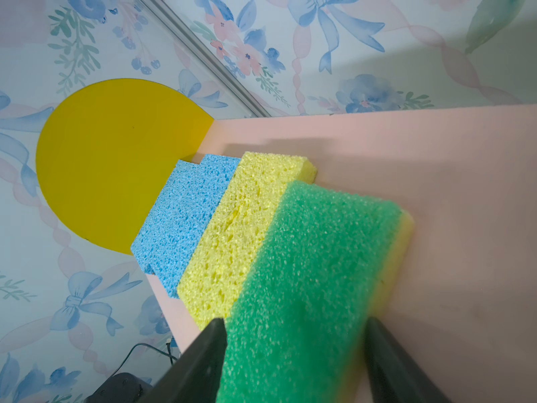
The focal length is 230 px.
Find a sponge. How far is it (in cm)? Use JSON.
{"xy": [213, 277], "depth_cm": 16.0}
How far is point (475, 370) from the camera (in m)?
0.075
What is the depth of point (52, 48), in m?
0.459
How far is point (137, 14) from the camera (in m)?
0.543
